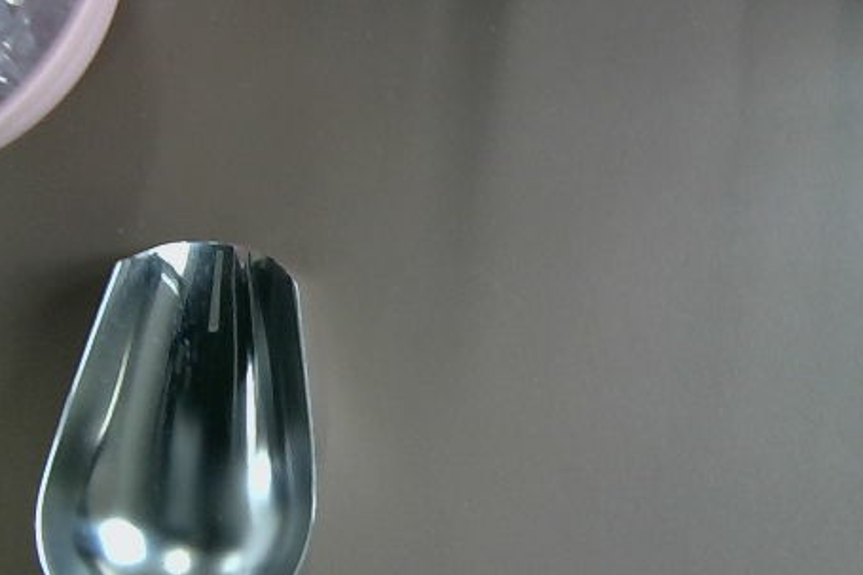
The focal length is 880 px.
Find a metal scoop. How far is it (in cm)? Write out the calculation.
Pixel: (177, 488)
Endpoints: (55, 436), (312, 516)
Size in the image = √((312 − 55)² + (516 − 436)²) = 269 px
Real size ≈ 9.9 cm
Depth = focal length × real size ÷ size in the image = 880 × 9.9 ÷ 269 = 32.4 cm
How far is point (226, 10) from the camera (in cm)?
36.5
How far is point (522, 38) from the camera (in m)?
0.372
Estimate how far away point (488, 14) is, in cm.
37.2
